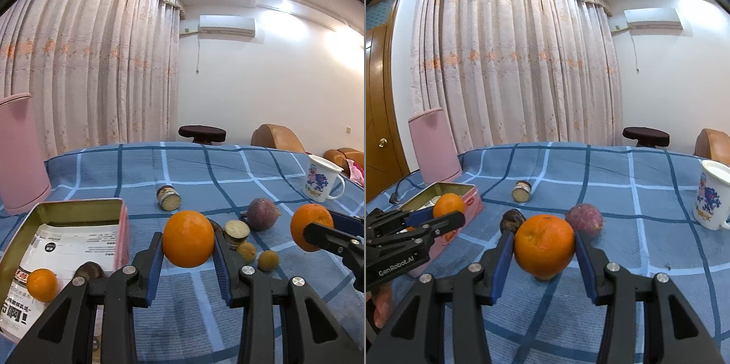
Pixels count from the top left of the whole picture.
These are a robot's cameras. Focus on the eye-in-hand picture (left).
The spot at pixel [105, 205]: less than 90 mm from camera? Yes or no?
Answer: No
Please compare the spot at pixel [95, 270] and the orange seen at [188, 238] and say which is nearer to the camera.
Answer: orange seen at [188, 238]
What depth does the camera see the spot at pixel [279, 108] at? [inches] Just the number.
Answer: 84.1
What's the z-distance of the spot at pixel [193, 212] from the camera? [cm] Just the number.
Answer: 11.4
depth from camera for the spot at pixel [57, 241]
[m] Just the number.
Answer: 0.187
